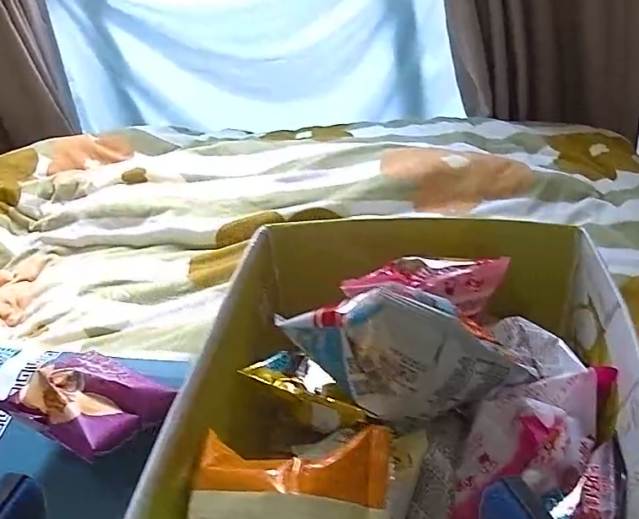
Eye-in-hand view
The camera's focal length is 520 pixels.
Operator: What's the distance between the purple bag at 89,404 and the box at 174,434? In cm, please. Tell me briefly.
Robot: The estimated distance from the box at 174,434 to the purple bag at 89,404 is 15 cm.
Operator: What's the distance between the spot at 110,4 and the spot at 2,515? In cm, please. Tell me briefly.
Robot: The estimated distance from the spot at 2,515 to the spot at 110,4 is 174 cm.
Operator: What's the distance between the spot at 145,105 and the spot at 297,25? In cm, please. Tell me briefly.
Robot: The estimated distance from the spot at 297,25 to the spot at 145,105 is 58 cm.
